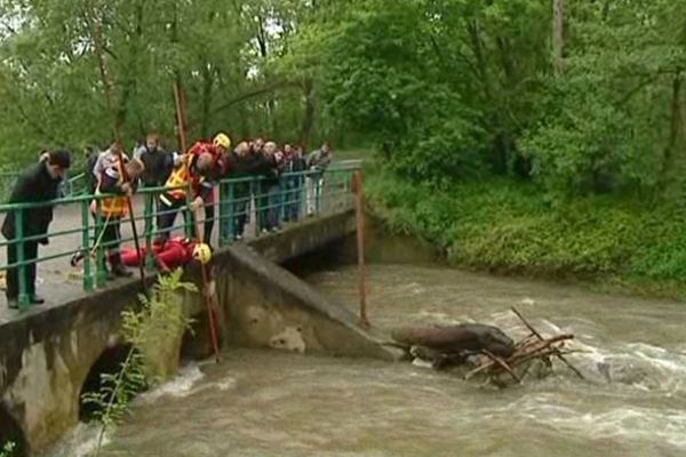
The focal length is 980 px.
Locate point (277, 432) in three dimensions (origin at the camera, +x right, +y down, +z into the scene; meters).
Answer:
(-0.66, 2.05, 9.88)

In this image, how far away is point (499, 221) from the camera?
75.7 ft

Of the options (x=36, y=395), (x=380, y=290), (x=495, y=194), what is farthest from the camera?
(x=495, y=194)

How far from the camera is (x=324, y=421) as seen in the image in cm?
1028

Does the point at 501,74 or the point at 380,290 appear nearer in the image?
the point at 380,290

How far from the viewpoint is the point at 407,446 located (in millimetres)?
9445

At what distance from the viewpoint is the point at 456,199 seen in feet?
80.2

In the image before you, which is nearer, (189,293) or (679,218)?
(189,293)

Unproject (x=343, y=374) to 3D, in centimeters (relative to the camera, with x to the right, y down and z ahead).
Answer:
(1, 181, 1220)

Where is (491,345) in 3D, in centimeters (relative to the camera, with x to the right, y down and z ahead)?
(185, 146, 1227)

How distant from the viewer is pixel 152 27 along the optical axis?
26.0 m

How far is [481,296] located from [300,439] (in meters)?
9.65

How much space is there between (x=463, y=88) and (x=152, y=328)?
60.0ft

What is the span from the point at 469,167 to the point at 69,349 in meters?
17.6

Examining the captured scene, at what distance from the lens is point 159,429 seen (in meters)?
9.95

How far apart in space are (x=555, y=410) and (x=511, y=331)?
14.4 feet

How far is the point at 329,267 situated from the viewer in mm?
23797

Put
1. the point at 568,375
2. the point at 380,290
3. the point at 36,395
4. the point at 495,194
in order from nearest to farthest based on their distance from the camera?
the point at 36,395
the point at 568,375
the point at 380,290
the point at 495,194

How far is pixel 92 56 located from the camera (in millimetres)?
24969

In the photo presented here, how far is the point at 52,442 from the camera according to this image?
29.6 feet

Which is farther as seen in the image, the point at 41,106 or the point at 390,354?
the point at 41,106

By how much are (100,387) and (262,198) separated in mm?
6889

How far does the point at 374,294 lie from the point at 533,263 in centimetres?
406
